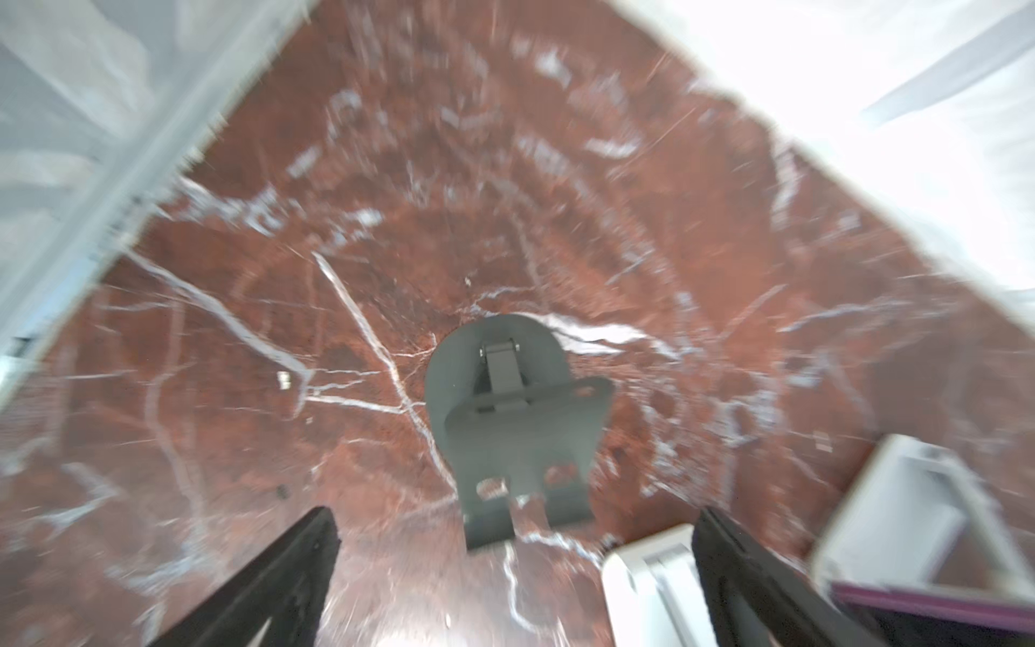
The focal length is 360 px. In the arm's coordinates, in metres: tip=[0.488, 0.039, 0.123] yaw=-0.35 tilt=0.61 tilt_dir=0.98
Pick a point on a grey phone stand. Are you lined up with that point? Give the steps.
Grey phone stand: pixel (515, 421)
Going straight down, the gripper lands at: (492, 479)
Gap right in the picture ≈ 0.005 m
Gap up in the picture ≈ 0.024 m
Picture right, in the arm's axes = (cos(yaw), sin(yaw)) = (cos(-0.35), sin(-0.35)) = (0.939, -0.343)
Picture up, in the arm's axes = (-sin(yaw), cos(yaw)) = (0.343, 0.939)
Move = gap right · picture right + gap up · picture up = 0.005 · (0.939, -0.343) + 0.024 · (0.343, 0.939) = (0.013, 0.021) m
Goal = tip + move = (0.488, 0.039) + (0.013, 0.021) = (0.501, 0.060) m
Length of the move = √(0.013² + 0.021²) = 0.025 m
Lined up (within 0.02 m)? 0.025 ≥ 0.02, so no
